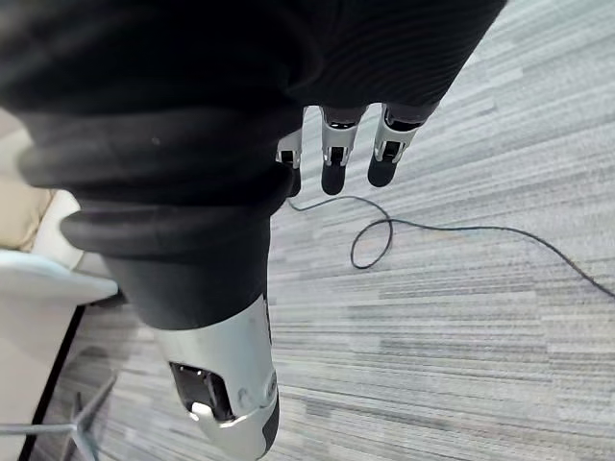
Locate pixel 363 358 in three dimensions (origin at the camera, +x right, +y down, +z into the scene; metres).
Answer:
(0.141, 0.257, 0.635)

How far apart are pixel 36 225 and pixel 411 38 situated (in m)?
1.905

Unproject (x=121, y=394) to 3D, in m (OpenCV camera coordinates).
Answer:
(-0.704, 0.607, 1.145)

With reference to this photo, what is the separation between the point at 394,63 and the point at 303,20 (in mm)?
29

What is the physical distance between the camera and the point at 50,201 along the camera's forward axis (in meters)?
1.494

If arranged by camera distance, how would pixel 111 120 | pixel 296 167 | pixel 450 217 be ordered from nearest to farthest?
pixel 111 120, pixel 296 167, pixel 450 217

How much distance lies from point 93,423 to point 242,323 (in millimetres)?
1566

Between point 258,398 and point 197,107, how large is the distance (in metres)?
0.074

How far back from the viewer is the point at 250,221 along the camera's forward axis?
2.39 inches

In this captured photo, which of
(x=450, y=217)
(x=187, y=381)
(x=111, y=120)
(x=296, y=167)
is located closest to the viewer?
(x=111, y=120)

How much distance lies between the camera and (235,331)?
2.79 inches

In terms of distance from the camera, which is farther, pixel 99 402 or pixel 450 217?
pixel 99 402

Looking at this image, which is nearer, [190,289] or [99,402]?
[190,289]

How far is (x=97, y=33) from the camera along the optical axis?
0.037m

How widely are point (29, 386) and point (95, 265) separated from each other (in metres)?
0.991

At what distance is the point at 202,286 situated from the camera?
62mm

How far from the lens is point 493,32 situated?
767 millimetres

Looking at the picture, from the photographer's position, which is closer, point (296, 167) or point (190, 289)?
point (190, 289)

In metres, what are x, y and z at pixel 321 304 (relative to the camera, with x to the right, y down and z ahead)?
(0.058, 0.167, 0.759)

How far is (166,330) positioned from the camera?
6.8 centimetres

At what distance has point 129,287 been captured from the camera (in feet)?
0.210

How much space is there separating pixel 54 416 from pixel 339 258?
1685 millimetres

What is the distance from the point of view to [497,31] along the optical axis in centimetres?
76.6
